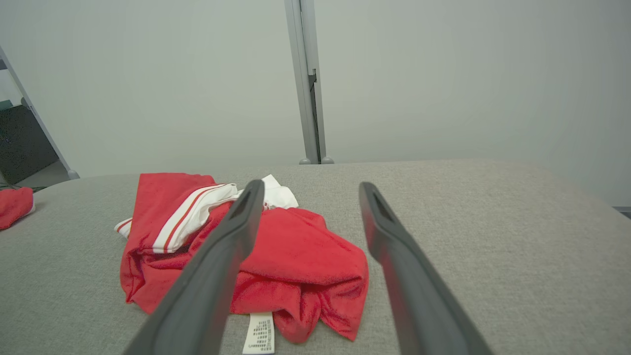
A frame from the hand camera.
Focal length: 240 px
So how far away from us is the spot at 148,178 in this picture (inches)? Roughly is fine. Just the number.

11

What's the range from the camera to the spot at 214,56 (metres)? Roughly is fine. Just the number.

0.64

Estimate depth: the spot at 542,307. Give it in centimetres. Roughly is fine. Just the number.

18

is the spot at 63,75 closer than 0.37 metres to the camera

no

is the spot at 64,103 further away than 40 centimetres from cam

yes

